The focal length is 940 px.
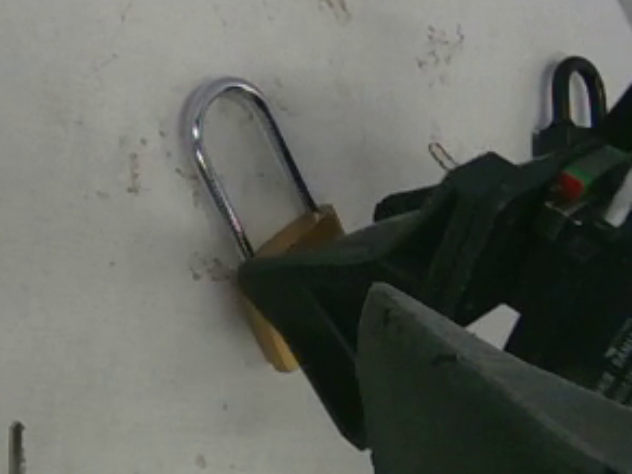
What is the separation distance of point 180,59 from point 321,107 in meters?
0.07

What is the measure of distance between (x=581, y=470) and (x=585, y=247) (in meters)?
0.21

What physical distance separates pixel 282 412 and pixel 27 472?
0.385 feet

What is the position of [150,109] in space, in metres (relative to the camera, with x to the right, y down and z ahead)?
(-0.063, -0.048, 0.347)

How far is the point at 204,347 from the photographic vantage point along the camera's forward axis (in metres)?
0.37

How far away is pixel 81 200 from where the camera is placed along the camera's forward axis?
326mm

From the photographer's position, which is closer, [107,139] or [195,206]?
[107,139]

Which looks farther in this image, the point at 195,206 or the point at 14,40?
the point at 195,206

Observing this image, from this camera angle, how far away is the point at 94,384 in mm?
331

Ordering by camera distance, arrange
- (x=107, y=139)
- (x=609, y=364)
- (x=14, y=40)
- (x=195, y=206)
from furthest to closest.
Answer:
(x=195, y=206), (x=107, y=139), (x=14, y=40), (x=609, y=364)

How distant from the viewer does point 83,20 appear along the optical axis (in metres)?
0.33

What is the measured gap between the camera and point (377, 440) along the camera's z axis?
14.0cm

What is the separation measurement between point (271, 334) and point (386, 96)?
129 millimetres

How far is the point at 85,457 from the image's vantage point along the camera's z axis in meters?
0.33

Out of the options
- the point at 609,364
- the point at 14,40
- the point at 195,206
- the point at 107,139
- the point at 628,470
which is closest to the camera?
the point at 628,470

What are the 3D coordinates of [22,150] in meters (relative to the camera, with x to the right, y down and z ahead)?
(-0.101, -0.030, 0.310)

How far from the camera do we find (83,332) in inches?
12.90

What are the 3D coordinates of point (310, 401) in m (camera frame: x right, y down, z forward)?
(-0.004, 0.069, 0.405)

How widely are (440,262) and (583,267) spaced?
0.04 m

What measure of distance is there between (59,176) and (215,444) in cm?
12.4

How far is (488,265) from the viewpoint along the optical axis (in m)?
0.28

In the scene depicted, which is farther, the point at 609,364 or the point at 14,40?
the point at 14,40

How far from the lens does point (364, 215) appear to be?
428 mm
